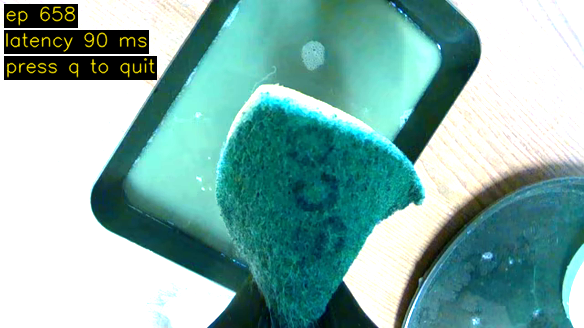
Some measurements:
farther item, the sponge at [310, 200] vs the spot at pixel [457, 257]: the spot at pixel [457, 257]
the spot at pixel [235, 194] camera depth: 65 millimeters
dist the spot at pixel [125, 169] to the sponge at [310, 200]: 199 millimeters
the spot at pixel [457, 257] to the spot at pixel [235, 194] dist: 305 millimeters
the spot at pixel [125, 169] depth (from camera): 215 millimeters
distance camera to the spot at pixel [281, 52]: 236 millimeters
